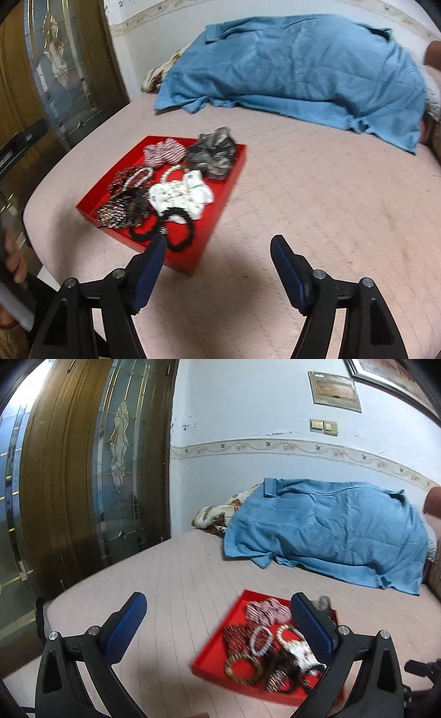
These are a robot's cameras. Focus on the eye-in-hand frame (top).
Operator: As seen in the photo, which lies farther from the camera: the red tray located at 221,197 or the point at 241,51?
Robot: The point at 241,51
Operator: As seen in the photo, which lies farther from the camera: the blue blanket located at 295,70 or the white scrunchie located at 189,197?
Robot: The blue blanket
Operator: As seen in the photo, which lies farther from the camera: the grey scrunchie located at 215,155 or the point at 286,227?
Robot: The grey scrunchie located at 215,155
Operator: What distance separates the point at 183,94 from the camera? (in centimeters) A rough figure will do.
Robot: 61 centimeters
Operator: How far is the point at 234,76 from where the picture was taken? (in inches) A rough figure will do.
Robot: 20 inches
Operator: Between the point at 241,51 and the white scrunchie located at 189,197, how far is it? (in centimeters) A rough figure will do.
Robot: 58 centimeters
